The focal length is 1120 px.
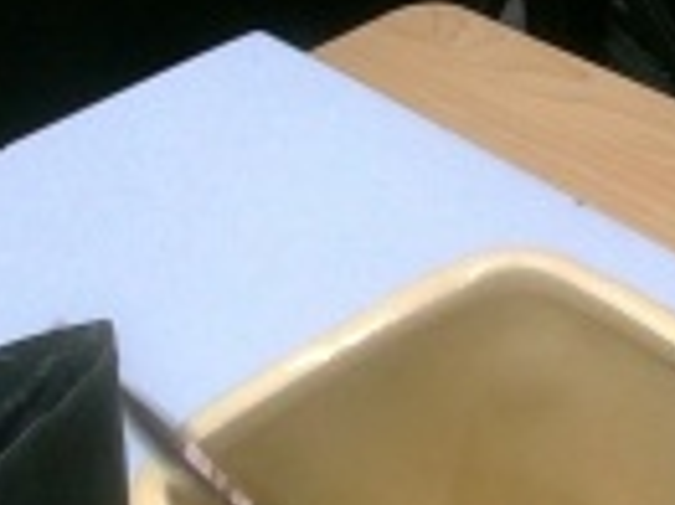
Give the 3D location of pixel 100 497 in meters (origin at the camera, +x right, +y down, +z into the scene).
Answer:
(-0.018, 0.019, 0.088)

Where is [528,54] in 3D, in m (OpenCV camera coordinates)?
(0.087, -0.089, 0.504)

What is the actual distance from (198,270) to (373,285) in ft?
0.204

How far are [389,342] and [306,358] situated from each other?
1.4cm

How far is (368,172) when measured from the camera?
412 mm

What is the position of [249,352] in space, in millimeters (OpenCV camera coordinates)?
(-25, 31, 346)

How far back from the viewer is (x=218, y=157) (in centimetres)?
43.8

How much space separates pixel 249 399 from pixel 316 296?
193 millimetres

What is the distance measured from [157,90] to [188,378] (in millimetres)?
185

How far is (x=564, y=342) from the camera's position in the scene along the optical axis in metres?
0.187

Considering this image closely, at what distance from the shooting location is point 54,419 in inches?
3.21

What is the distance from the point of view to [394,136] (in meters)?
0.430

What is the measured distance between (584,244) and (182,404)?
136mm

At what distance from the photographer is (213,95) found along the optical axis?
47.7cm

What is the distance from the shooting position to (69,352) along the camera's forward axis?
0.089 meters

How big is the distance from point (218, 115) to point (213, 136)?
0.049 feet

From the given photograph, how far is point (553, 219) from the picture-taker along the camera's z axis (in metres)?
0.373

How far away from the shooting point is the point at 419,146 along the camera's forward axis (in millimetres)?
421
